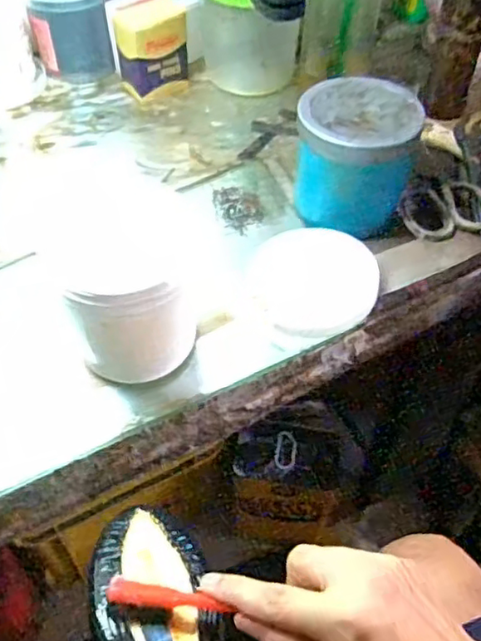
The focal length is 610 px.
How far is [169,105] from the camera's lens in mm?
845

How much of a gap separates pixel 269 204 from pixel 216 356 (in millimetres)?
212

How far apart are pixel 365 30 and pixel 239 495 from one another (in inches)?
27.04

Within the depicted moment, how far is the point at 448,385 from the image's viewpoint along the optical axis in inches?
34.53

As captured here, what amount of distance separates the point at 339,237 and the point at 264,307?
0.345ft

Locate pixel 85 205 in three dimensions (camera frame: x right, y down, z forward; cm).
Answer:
(-17.9, -13.2, 70.2)

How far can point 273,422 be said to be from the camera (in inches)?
37.70

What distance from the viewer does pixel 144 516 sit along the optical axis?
0.447m

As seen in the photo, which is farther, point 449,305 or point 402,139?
point 449,305

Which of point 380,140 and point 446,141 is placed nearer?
point 380,140

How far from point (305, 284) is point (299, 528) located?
20.56 inches

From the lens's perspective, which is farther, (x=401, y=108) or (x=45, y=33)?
(x=45, y=33)

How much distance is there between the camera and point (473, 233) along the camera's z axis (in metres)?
0.647

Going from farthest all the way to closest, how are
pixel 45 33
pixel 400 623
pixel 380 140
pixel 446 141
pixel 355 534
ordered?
pixel 355 534
pixel 45 33
pixel 446 141
pixel 380 140
pixel 400 623

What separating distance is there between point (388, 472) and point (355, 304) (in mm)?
447

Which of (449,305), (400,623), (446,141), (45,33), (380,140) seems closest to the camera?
(400,623)

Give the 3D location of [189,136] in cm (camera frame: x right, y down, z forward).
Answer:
(-6.6, -23.9, 79.9)

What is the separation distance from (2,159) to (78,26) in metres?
0.248

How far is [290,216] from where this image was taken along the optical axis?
682 millimetres

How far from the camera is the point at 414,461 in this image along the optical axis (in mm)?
912

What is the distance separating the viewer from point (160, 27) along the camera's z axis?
0.789 meters

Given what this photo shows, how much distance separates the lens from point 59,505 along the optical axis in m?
0.538

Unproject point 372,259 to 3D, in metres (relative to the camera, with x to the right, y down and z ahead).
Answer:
(0.126, -0.058, 0.590)
